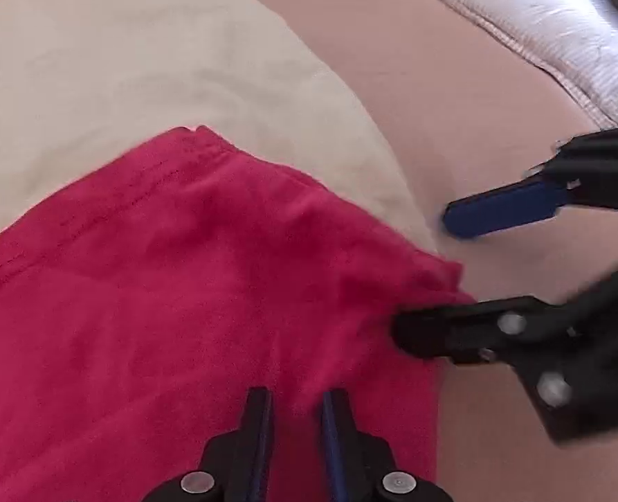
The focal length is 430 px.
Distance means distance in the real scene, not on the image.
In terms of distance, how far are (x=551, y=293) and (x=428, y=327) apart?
0.072 meters

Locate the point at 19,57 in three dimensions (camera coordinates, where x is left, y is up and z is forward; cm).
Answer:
(15.5, 10.9, 17.7)

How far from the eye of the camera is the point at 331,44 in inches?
8.71

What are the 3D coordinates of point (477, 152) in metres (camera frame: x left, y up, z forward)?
(-0.080, 0.048, 0.190)

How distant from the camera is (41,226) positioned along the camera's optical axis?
0.401 feet

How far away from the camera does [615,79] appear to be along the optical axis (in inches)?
10.47

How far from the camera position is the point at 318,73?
197 mm

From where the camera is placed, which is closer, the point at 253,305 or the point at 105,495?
the point at 105,495

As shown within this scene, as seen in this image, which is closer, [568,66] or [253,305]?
[253,305]

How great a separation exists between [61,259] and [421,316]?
0.111 meters

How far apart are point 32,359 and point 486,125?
0.736ft

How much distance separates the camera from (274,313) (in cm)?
12.2

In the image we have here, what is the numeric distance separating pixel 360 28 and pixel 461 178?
0.131 m

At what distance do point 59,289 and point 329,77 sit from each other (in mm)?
152

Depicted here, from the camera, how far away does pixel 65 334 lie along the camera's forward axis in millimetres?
107

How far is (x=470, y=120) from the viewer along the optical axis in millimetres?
206

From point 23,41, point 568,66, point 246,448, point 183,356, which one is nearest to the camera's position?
point 246,448

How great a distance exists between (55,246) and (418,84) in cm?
19.1

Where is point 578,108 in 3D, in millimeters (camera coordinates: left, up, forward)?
(-198, 109, 258)

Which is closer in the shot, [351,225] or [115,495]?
[115,495]

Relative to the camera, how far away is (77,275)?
0.119 metres

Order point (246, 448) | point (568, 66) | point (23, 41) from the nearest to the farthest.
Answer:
point (246, 448)
point (23, 41)
point (568, 66)

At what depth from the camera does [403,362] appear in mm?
121
